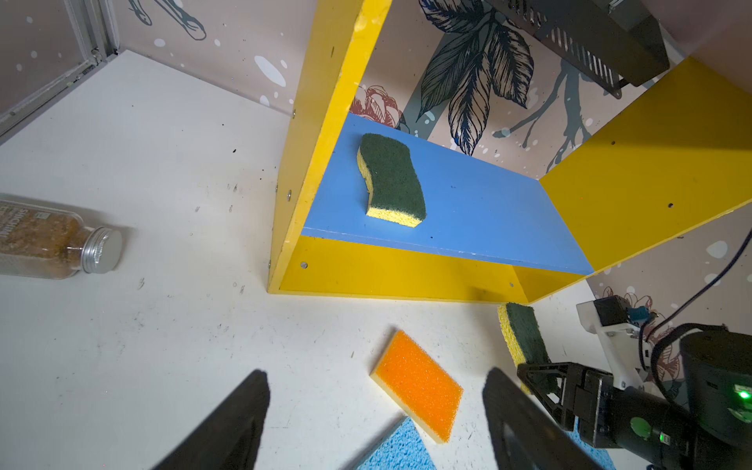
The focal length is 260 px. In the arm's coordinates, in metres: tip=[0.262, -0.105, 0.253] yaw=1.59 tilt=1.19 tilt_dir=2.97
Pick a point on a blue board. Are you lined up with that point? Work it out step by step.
Blue board: pixel (492, 216)
Going straight down, the gripper lands at: (266, 434)
Error right in the picture: about 0.247 m
Error up in the picture: about 0.242 m
Picture right, in the arm's axes = (cos(yaw), sin(yaw)) = (cos(1.59), sin(1.59)) = (-0.019, 1.000)
Picture up, in the arm's axes = (-sin(yaw), cos(yaw)) = (-1.000, -0.019)
Move = error right * picture right + error up * picture up = 0.247 * (-0.019, 1.000) + 0.242 * (-1.000, -0.019) = (-0.247, 0.242) m
Goal = tip + move = (0.262, -0.105) + (-0.247, 0.242) = (0.015, 0.137) m
Length of the move = sqrt((-0.247)^2 + 0.242^2) = 0.346 m
Lined up (within 0.02 m)? 0.346 >= 0.02, so no
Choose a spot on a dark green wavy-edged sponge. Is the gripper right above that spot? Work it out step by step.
Dark green wavy-edged sponge: pixel (385, 163)
Going straight down, the gripper lands at: (266, 434)
Error right in the picture: about 0.053 m
Error up in the picture: about 0.229 m
Picture right, in the arm's axes = (cos(yaw), sin(yaw)) = (cos(1.59), sin(1.59)) = (-0.019, 1.000)
Picture up, in the arm's axes = (-sin(yaw), cos(yaw)) = (-1.000, -0.019)
Move = error right * picture right + error up * picture up = 0.053 * (-0.019, 1.000) + 0.229 * (-1.000, -0.019) = (-0.230, 0.049) m
Goal = tip + move = (0.262, -0.105) + (-0.230, 0.049) = (0.032, -0.056) m
Length of the move = sqrt((-0.230)^2 + 0.049^2) = 0.235 m
Lined up (within 0.02 m)? 0.235 >= 0.02, so no
